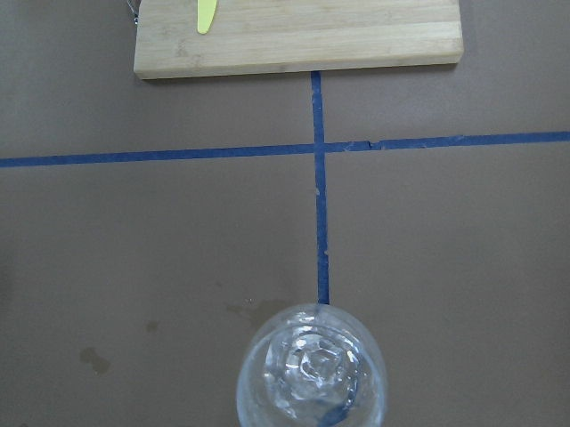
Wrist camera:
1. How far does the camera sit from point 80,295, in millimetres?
396 mm
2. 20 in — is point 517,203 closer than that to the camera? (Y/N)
Y
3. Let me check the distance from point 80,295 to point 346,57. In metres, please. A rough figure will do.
0.35 m
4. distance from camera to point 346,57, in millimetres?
405 mm
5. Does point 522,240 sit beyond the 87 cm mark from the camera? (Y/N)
N
